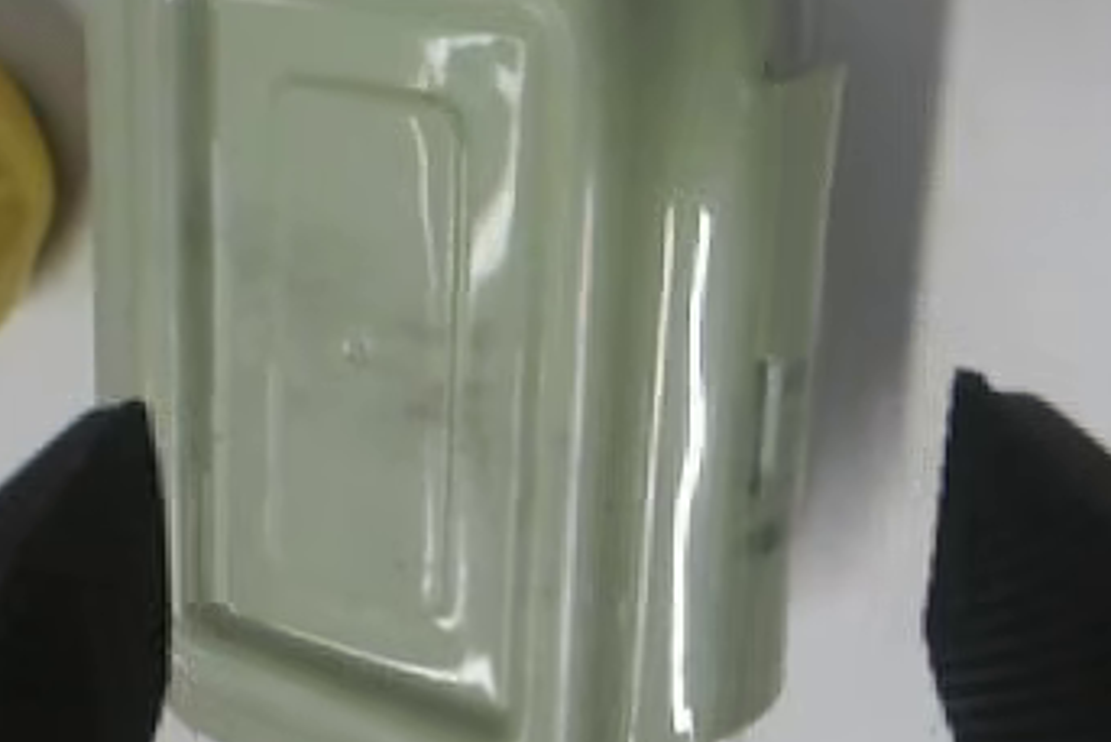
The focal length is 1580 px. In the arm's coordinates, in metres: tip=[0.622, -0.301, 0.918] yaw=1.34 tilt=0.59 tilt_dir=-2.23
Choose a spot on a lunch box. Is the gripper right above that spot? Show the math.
Lunch box: at (448, 289)
Where the gripper would land: (980, 219)
Offset right in the image ≈ -0.049 m
Offset up in the image ≈ -0.002 m
Image right, in the arm's axes = (cos(yaw), sin(yaw)) = (cos(1.34), sin(1.34)) = (0.229, 0.973)
Image up, in the arm's axes = (-sin(yaw), cos(yaw)) = (-0.973, 0.229)
Move = offset right × image right + offset up × image up = -0.049 × (0.229, 0.973) + (-0.002) × (-0.973, 0.229) = (-0.009, -0.048) m
Target = tip + move = (0.622, -0.301) + (-0.009, -0.048) = (0.613, -0.349) m
Length of the move = √((-0.009)² + (-0.048)²) = 0.049 m
Lined up (within 0.02 m)? 0.049 ≥ 0.02, so no
